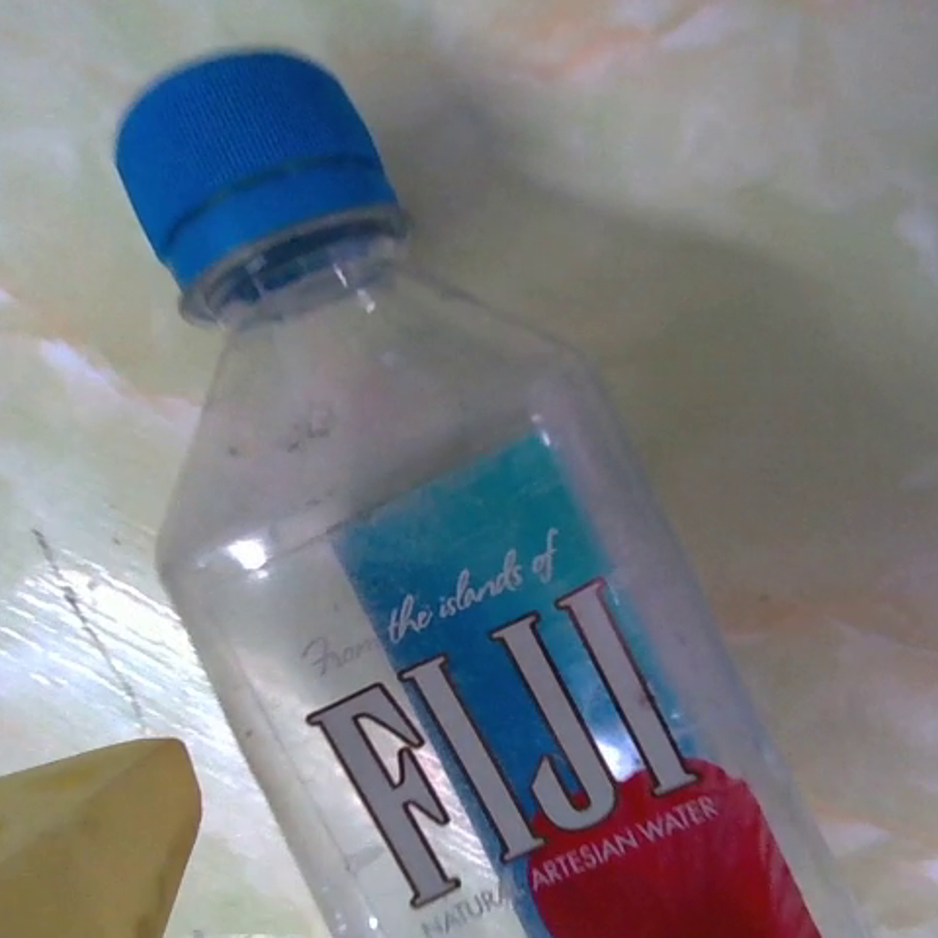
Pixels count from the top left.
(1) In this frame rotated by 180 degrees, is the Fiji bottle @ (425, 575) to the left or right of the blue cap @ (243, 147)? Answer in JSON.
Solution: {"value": "left"}
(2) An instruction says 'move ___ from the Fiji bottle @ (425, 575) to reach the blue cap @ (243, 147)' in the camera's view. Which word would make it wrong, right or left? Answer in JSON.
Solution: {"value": "right"}
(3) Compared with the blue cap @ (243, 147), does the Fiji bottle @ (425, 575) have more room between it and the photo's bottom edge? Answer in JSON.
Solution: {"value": "no"}
